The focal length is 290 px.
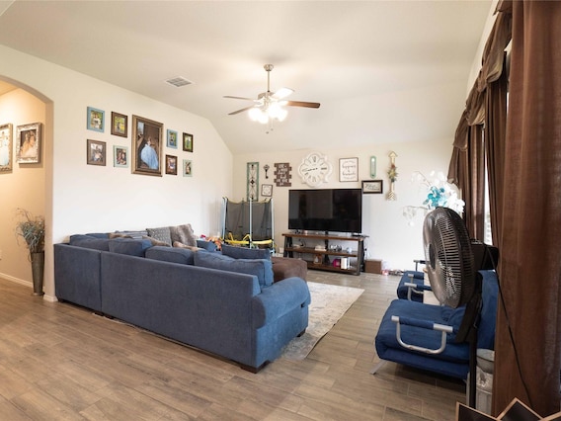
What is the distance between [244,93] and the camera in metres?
4.80

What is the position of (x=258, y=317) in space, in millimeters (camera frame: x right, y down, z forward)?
(-167, 808, 2223)

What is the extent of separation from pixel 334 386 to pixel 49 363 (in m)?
2.29

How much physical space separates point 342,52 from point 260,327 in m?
3.10

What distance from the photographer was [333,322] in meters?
3.31

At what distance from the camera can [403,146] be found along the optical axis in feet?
18.6

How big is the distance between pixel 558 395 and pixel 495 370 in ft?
0.83

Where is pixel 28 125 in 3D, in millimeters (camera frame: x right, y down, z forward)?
(-3721, -1260, 4396)

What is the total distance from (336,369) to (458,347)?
926 mm

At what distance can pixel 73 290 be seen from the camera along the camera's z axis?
3.69 m

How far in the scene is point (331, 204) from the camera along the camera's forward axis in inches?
236

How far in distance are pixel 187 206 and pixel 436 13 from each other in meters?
5.01

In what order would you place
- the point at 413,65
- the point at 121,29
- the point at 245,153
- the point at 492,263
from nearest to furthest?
1. the point at 492,263
2. the point at 121,29
3. the point at 413,65
4. the point at 245,153

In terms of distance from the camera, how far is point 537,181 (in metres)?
1.18

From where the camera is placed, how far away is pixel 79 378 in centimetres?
223

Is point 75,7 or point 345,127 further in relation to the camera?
point 345,127

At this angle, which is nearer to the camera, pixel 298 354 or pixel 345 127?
pixel 298 354

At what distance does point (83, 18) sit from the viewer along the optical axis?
2.89 meters

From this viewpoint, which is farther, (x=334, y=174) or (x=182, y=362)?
(x=334, y=174)

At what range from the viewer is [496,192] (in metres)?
1.98

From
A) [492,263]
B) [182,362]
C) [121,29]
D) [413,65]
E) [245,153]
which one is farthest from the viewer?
[245,153]

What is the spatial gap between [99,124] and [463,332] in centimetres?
504

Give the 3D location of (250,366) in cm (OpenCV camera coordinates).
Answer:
(-23, 122, 231)
